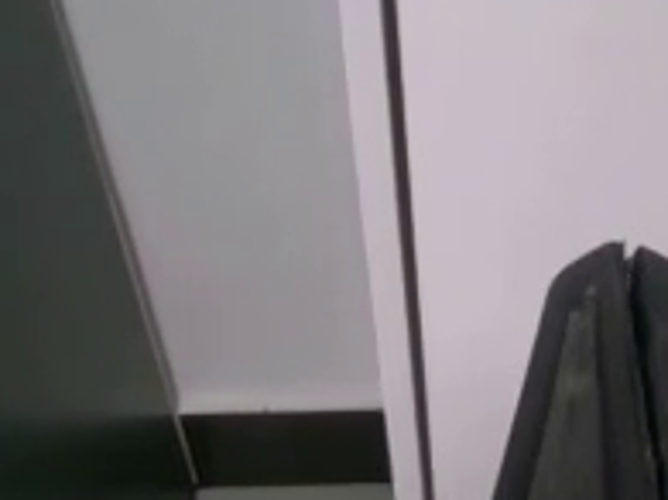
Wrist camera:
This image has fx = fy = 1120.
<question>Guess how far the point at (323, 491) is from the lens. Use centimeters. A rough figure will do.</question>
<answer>73 cm.</answer>
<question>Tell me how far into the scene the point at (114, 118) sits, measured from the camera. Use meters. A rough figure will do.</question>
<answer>0.59 m.</answer>
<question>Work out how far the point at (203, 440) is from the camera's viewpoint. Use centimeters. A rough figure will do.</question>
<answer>73 cm.</answer>
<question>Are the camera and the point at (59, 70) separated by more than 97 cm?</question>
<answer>No.</answer>
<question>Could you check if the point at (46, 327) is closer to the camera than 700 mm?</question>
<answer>Yes.</answer>
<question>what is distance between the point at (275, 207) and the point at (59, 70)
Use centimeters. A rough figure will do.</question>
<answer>13 cm.</answer>
